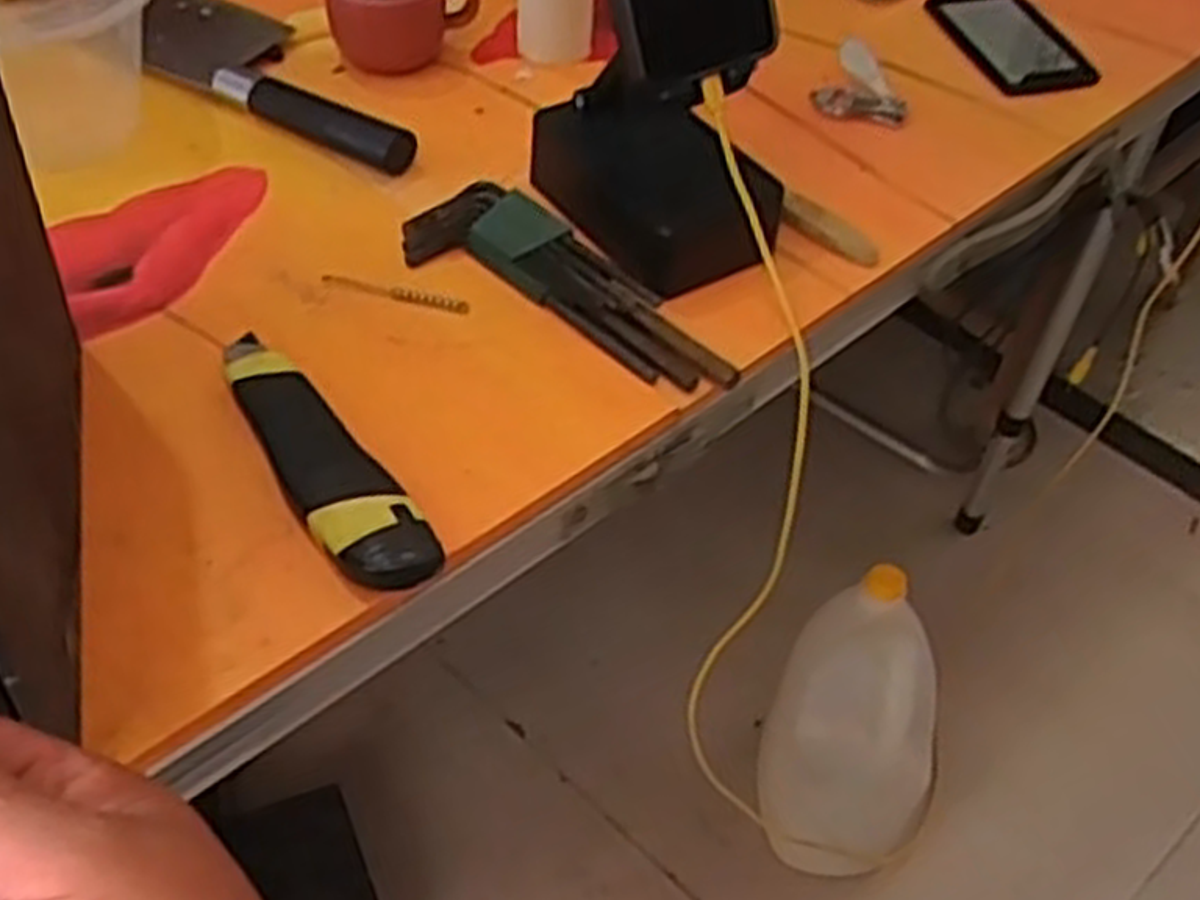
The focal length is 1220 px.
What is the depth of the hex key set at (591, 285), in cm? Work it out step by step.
Edge pixels: (411, 217), (739, 375)
Actual span parallel to the image plane ≈ 17.0 cm
Span in the image = √((739 - 411)² + (375 - 217)²) = 364 px
Distance from the camera = focal length × actual span / span in the image = 1220 × 17.0 / 364 = 57.0 cm
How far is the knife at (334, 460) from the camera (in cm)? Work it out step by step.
Edge pixels: (226, 347), (416, 586)
Actual span parallel to the image plane ≈ 12.4 cm
Span in the image = √((416 - 226)² + (586 - 347)²) = 305 px
Distance from the camera = focal length × actual span / span in the image = 1220 × 12.4 / 305 = 49.6 cm
